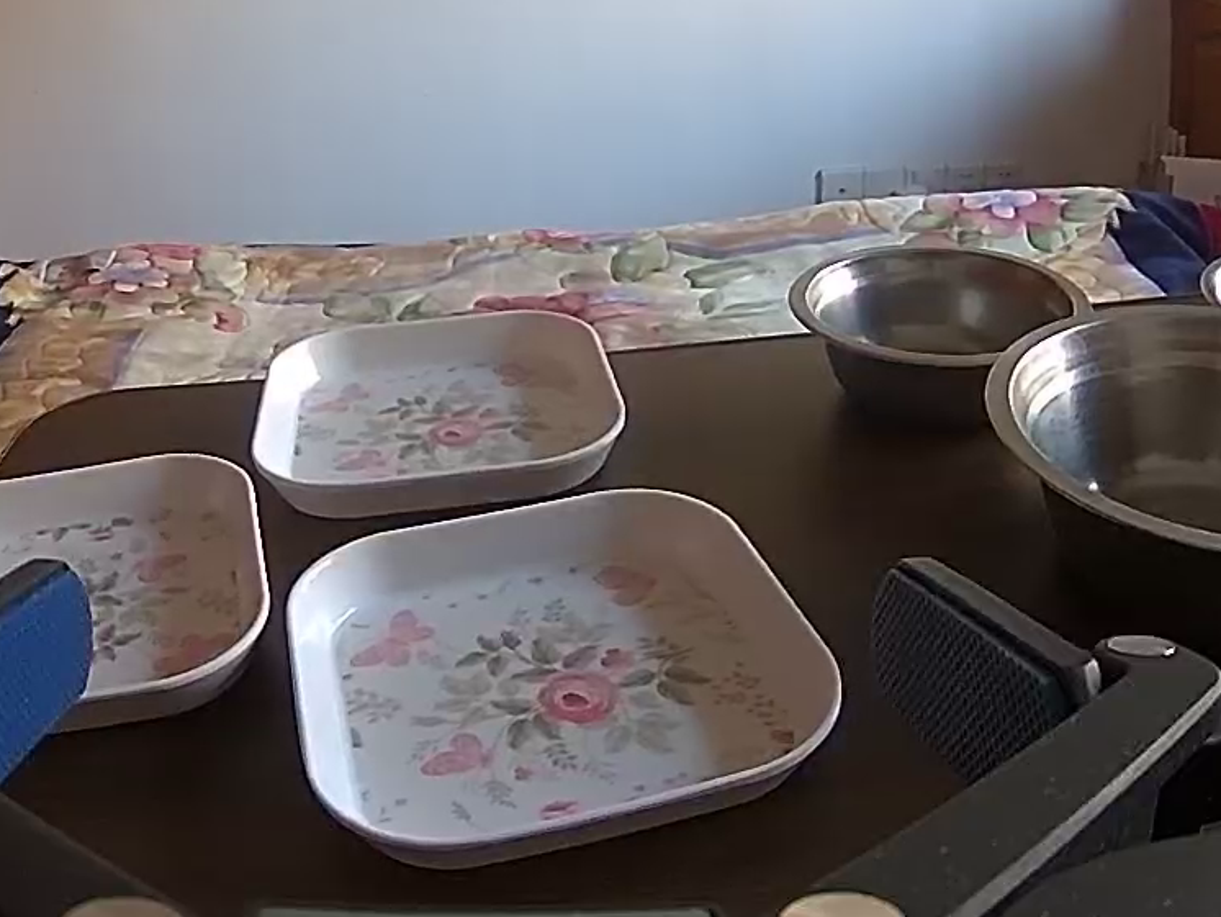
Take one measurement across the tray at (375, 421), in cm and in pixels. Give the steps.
True size ≈ 15.1 cm
Opposite edges: (253, 434), (619, 393)
Size in pixels = √((619 - 253)² + (434 - 393)²) = 368 px
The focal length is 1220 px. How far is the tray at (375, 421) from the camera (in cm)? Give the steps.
Depth = focal length × true size / size in pixels = 1220 × 15.1 / 368 = 50.1 cm
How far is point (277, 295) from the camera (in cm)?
143.8
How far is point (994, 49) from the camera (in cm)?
214.5
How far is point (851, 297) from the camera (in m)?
0.521
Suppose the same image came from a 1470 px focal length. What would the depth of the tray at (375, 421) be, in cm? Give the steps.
Depth = focal length × true size / size in pixels = 1470 × 15.1 / 368 = 60.3 cm
